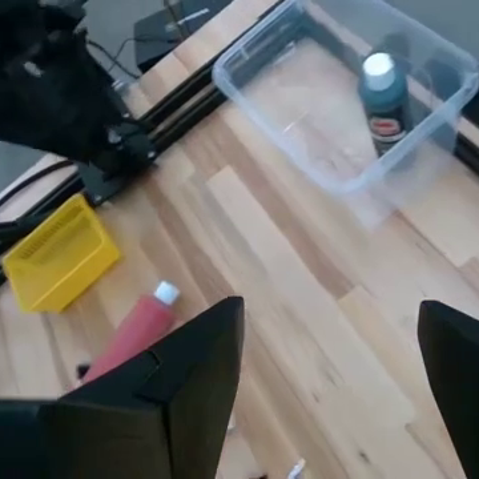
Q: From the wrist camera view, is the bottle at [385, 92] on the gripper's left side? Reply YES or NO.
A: NO
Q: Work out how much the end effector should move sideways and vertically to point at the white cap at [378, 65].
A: right by 7.0 cm, up by 6.9 cm
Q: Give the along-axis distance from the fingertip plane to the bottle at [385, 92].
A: 35.7 cm
